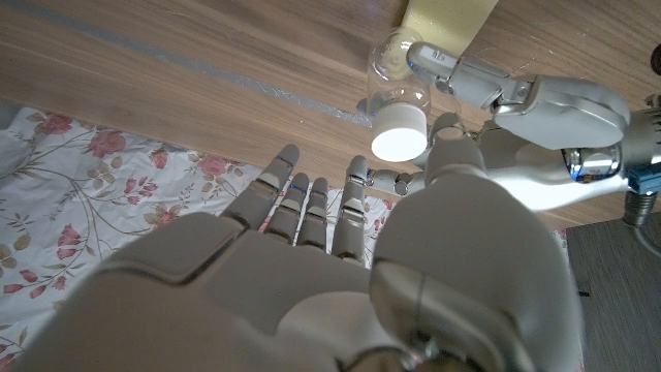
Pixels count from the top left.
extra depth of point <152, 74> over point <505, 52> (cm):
8.8
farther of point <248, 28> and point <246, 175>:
point <246, 175>
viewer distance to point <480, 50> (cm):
25.0
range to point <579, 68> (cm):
25.7
